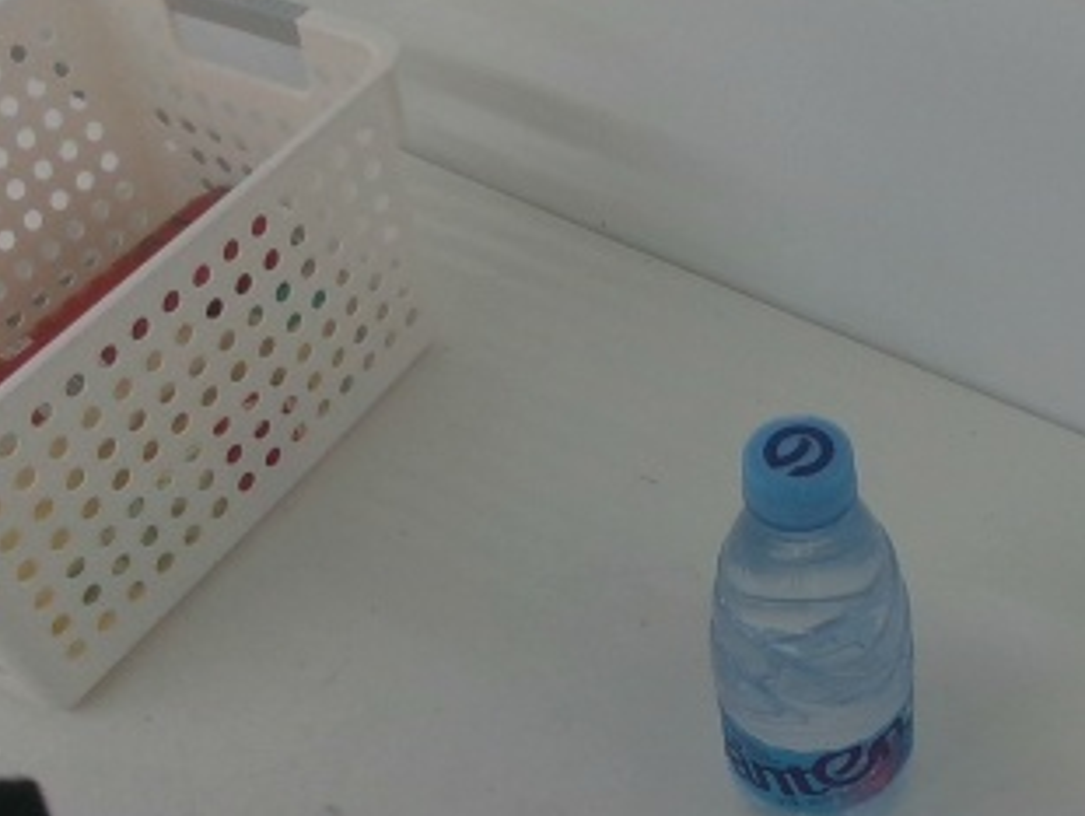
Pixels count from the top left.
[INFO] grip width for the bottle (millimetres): 60
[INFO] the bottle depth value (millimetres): 454
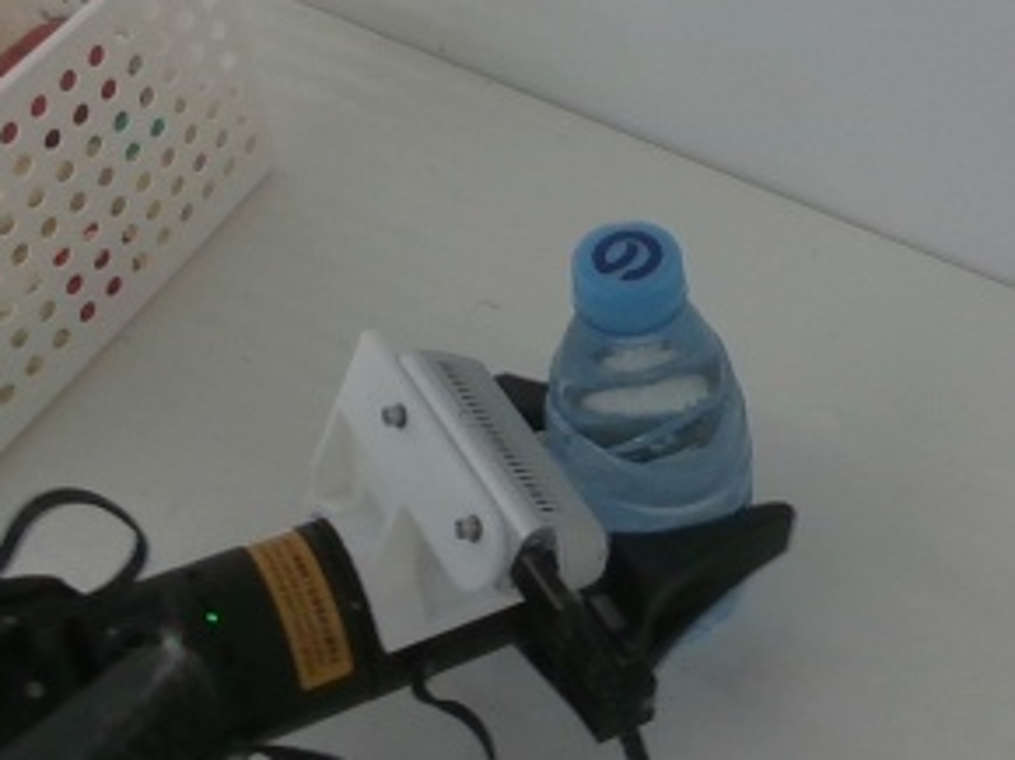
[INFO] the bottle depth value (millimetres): 449
